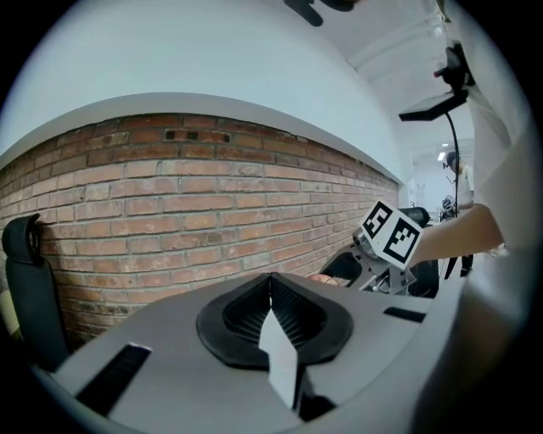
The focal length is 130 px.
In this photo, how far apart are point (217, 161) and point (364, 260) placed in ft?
1.584

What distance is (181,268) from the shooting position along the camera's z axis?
0.354m

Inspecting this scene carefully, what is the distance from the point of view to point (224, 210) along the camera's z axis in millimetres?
423

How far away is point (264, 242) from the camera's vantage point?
49.6cm

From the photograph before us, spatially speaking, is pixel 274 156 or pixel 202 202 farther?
pixel 274 156

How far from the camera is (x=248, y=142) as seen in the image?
455mm

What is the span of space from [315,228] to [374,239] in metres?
0.494

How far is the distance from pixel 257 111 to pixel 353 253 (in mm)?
476

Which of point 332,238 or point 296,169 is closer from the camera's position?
point 296,169

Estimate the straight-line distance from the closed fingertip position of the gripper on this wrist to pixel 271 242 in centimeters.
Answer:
40.6

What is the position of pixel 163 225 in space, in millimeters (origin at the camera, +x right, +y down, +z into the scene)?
(-330, 33, 329)

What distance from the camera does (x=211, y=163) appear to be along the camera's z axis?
1.302ft

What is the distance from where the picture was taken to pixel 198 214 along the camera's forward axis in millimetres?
382

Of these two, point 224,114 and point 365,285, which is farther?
point 224,114

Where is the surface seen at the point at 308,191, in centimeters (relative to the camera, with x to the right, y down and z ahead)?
(18.7, -11.0, 60.7)

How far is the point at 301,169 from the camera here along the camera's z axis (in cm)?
58.4

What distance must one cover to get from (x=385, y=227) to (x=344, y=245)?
0.754m

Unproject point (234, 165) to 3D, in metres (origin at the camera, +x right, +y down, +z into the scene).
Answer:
(-0.127, -0.176, 0.436)

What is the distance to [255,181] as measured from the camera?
47.5cm

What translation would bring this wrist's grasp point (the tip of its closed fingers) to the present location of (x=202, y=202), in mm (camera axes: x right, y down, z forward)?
(-227, -93, 277)

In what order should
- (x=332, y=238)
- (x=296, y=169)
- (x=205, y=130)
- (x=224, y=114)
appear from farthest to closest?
(x=332, y=238)
(x=296, y=169)
(x=205, y=130)
(x=224, y=114)

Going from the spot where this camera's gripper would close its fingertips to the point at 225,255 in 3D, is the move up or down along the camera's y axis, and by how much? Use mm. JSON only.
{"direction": "down", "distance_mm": 91}

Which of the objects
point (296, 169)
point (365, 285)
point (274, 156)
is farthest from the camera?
point (296, 169)

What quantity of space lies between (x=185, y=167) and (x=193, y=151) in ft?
0.200

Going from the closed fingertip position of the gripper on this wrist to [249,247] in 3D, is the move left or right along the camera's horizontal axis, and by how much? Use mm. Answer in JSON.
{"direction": "left", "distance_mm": 83}

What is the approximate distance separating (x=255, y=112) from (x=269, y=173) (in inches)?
9.04

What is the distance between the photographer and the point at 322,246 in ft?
2.185
